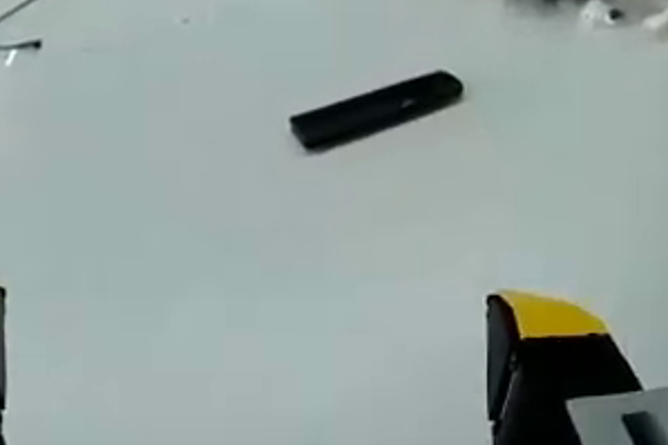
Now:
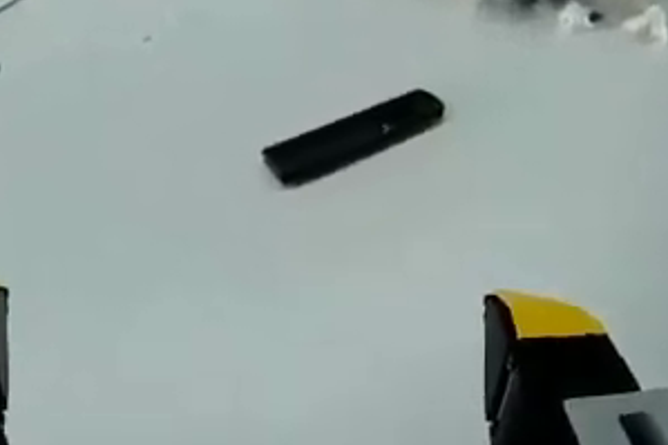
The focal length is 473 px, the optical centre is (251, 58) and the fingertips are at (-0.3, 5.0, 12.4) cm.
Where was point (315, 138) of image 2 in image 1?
[340, 109]
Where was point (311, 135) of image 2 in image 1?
[336, 106]
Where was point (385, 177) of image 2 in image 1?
[403, 153]
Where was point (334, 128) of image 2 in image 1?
[357, 101]
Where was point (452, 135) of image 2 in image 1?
[470, 116]
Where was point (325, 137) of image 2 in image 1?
[349, 108]
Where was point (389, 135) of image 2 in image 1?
[410, 109]
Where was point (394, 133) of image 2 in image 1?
[414, 107]
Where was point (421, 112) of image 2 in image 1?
[440, 92]
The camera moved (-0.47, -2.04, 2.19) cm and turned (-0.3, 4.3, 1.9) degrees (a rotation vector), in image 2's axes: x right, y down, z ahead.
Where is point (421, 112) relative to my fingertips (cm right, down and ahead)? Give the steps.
Same point in image 1: (440, 92)
Lens distortion: small
Corrected for the turn = (440, 92) rotated by (0.3, -4.3, -1.9) degrees = (401, 83)
Shift in y = 83 − 112 = -29 px
Pixels from centre = 83 − 58 = 25 px
Depth = (focal length × move down − pixels from centre × move ahead) / shift = (473 × (-2.04) − 25 × 2.19) / (-29) = (-964.92 − 54.75) / (-29) = -1019.67 / (-29) = 35.2 cm
Right of the camera ≈ 13.3 cm
Down from the camera ≈ 4.3 cm
From the fingertips = (right, down, depth) − fingertips = (13.3, 4.3, 35.2) − (-0.3, 5.0, 12.4) = (13.6, -0.7, 22.8) cm
Would closing now pinch that exact spot? no
